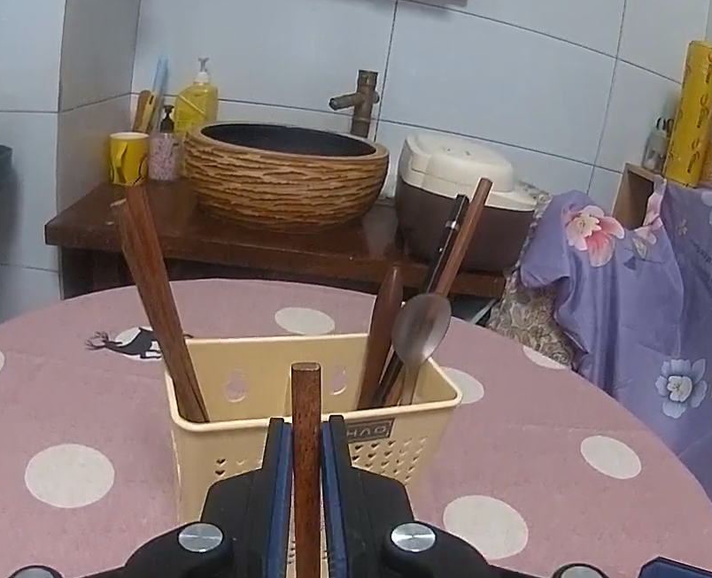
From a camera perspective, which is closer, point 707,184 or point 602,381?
point 602,381

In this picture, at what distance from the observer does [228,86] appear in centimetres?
117.5

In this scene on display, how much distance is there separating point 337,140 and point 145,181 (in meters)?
0.424

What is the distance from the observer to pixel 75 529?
307mm

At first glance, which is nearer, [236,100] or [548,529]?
[548,529]

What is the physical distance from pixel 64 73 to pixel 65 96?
4.4 cm

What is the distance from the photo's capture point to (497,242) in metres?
0.871

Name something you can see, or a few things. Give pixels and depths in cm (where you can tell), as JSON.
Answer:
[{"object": "cream utensil holder", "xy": [384, 454], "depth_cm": 26.3}, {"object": "dark wooden chopstick", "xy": [305, 551]}]

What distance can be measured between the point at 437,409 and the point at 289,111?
108.1 cm

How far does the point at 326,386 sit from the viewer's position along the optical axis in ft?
1.025

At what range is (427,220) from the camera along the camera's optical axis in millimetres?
860

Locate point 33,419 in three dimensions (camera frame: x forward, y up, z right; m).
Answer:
(0.391, -0.111, -0.271)

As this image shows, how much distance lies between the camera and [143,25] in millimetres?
1093

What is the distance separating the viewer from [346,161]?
2.872 ft

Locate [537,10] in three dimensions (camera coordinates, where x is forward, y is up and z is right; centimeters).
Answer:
(115.6, 67.9, 45.9)

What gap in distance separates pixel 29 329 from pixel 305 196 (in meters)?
0.493

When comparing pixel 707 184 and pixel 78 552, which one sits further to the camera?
pixel 707 184

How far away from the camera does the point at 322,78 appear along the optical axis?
3.911 ft
